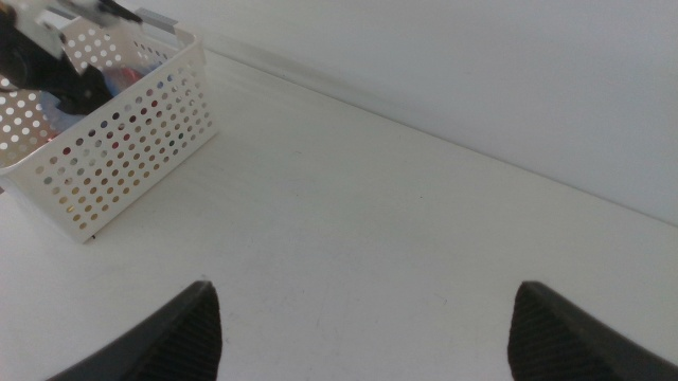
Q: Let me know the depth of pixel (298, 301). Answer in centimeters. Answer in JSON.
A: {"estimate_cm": 50.9}
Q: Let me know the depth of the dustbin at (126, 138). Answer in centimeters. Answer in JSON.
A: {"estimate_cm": 55.1}
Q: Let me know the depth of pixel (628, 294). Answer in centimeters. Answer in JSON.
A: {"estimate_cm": 49.5}
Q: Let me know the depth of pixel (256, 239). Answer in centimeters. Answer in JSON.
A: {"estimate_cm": 56.2}
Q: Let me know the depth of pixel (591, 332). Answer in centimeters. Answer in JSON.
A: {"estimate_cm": 8.9}
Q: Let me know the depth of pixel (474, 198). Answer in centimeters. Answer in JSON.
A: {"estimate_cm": 59.9}
